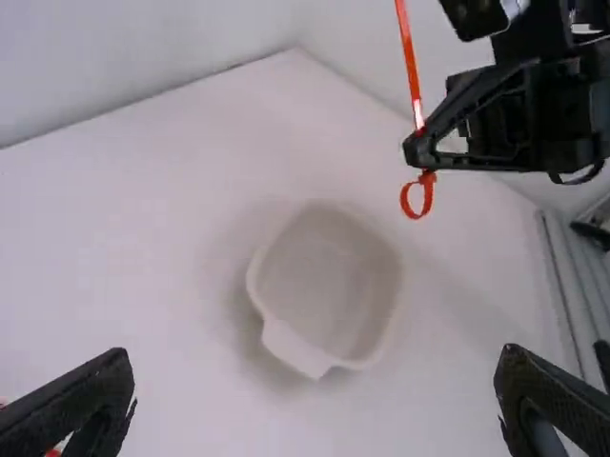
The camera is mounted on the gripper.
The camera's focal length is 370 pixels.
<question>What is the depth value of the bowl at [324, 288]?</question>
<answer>About 39.3 cm.</answer>
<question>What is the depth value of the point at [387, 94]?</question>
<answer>About 87.7 cm.</answer>
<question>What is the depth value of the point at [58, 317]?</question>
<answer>About 26.6 cm.</answer>
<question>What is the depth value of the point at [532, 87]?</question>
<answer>About 21.3 cm.</answer>
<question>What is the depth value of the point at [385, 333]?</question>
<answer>About 34.0 cm.</answer>
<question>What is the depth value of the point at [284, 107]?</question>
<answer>About 64.7 cm.</answer>
